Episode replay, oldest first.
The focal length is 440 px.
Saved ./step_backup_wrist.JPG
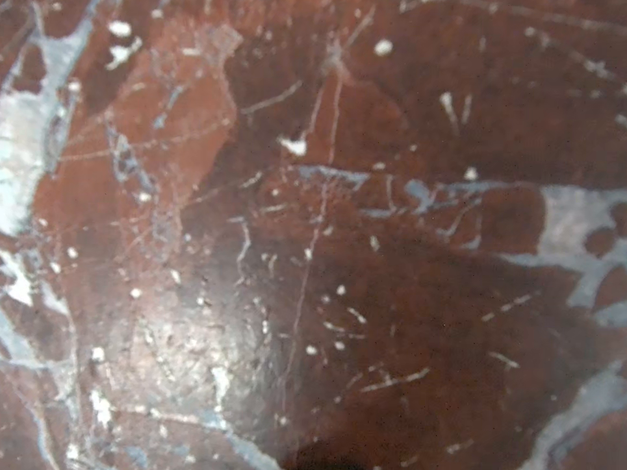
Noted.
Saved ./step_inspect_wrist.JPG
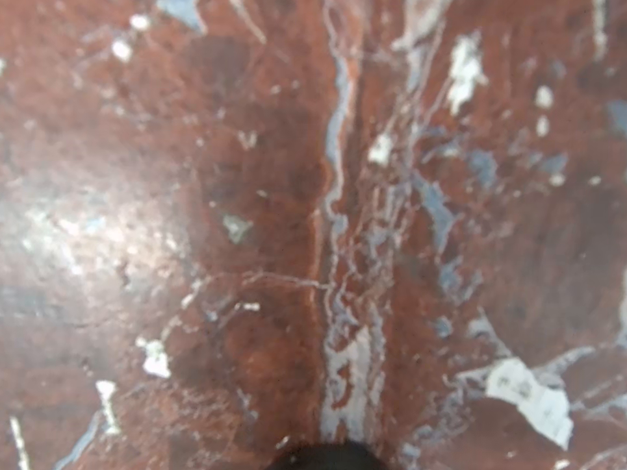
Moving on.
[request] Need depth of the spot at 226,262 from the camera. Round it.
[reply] roughly 7cm
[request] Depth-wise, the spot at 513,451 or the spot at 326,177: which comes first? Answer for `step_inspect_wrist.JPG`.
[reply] the spot at 326,177
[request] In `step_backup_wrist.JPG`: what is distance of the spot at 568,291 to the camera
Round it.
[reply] roughly 8cm
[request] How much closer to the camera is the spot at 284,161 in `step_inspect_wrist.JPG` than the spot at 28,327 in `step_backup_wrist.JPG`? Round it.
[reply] 3cm
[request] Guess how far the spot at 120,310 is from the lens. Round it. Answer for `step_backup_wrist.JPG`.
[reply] roughly 9cm
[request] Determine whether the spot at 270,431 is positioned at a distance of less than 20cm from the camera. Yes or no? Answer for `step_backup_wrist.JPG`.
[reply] yes
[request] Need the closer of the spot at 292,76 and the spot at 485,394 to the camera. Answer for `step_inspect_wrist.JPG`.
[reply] the spot at 292,76
